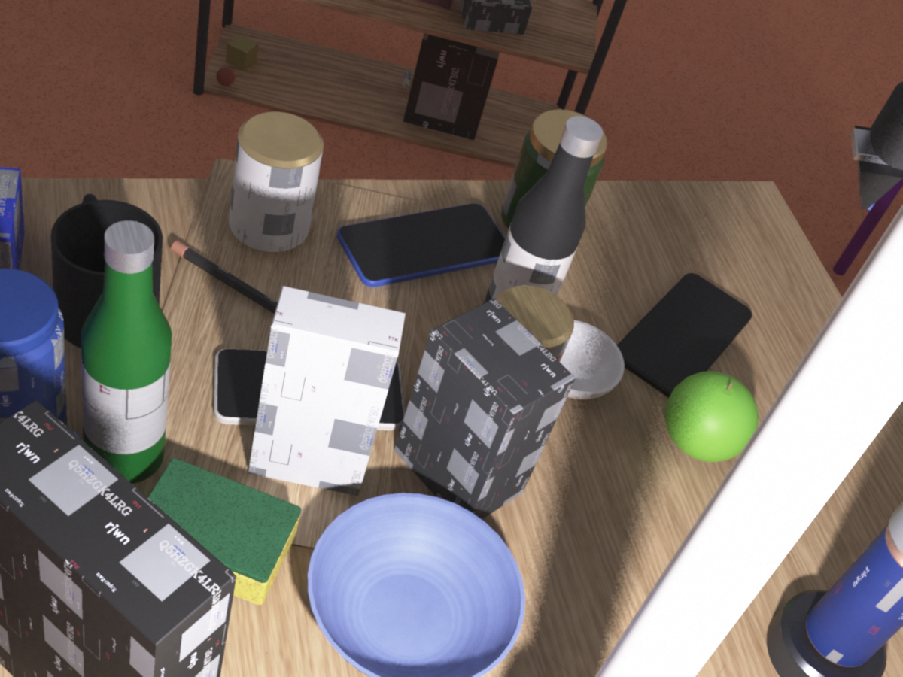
**Which is farther out, the box at 481,409 or pixel 808,502?**
the box at 481,409

**Which is farther out, pixel 107,313 or the pencil at 224,276?**
the pencil at 224,276

**Which is farther out, pixel 149,390 or pixel 424,283?**
pixel 424,283

**Which is farther out, the bottle at 126,359 or pixel 552,575?**
pixel 552,575

**Where along the depth axis is pixel 366,614, counting from the camera in centimeters?**
86.0 cm

